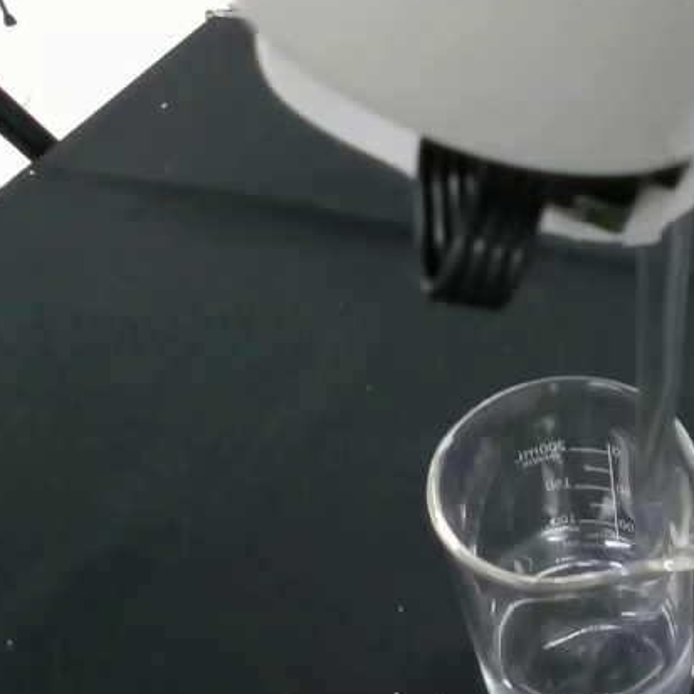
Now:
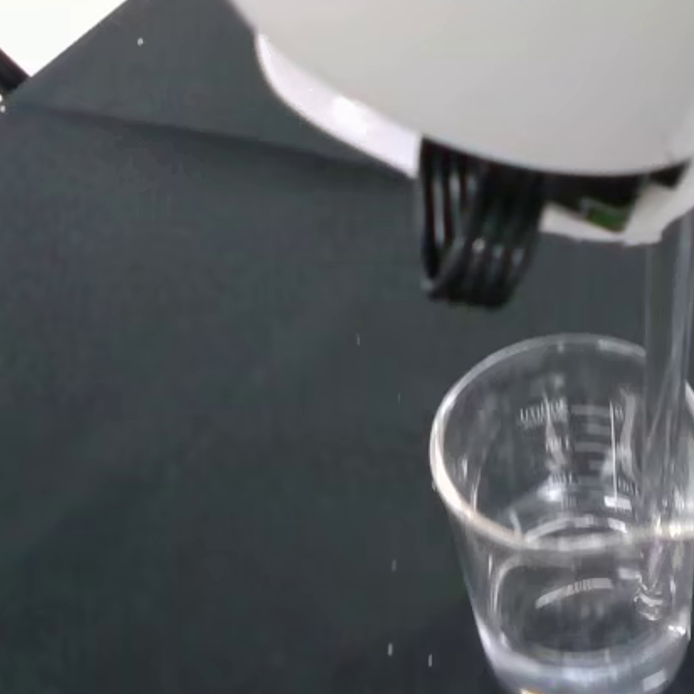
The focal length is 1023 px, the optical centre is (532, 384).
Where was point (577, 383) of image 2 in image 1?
[571, 425]
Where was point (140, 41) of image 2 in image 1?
[164, 105]
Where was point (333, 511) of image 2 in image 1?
[343, 557]
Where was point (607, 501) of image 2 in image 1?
[608, 542]
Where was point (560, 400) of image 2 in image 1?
[557, 443]
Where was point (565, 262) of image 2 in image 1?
[572, 309]
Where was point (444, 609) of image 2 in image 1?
[451, 652]
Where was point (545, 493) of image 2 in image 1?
[546, 535]
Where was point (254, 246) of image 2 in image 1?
[270, 299]
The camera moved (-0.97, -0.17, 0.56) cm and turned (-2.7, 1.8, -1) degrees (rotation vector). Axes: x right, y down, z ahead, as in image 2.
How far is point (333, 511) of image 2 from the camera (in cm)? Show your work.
Match in image 1: (343, 557)
Lens distortion: small
With the camera's turn undone = (343, 557) rotated by (2.7, -1.8, 1) degrees = (308, 505)
Shift in x = 308 - 333 = -25 px
Pixels from centre = 308 - 532 = -224 px
Depth = (focal length × move right - pixels from centre × move ahead) / shift = (1023 × (-0.97) - (-224) × 0.56) / (-25) = (-992.31 - (-125.44)) / (-25) = -866.87 / (-25) = 34.7 cm
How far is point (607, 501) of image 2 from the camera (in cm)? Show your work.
Match in image 1: (608, 542)
Lens distortion: small
With the camera's turn undone = (608, 542) rotated by (2.7, -1.8, 1) degrees = (573, 494)
Shift in x = 573 - 607 = -34 px
Pixels from centre = 573 - 532 = 41 px
Depth = (focal length × move right - pixels from centre × move ahead) / shift = (1023 × (-0.97) - 41 × 0.56) / (-34) = (-992.31 - 22.96) / (-34) = -1015.27 / (-34) = 29.9 cm
